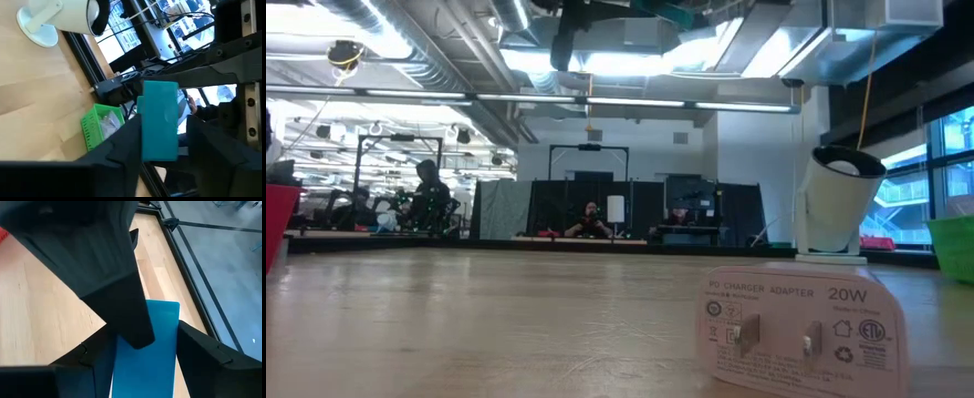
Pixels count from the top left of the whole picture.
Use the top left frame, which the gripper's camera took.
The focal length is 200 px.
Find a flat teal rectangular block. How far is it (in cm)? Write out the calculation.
Location: (160, 121)
Opposite edges: (157, 81), (157, 160)
Size in the image = 160 - 81 = 79 px
True size ≈ 3.6 cm
Distance from the camera = focal length * true size / size in the image = 200 * 3.6 / 79 = 9.1 cm
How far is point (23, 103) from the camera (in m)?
0.360
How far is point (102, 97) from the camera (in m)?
0.558
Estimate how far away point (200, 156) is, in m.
0.084
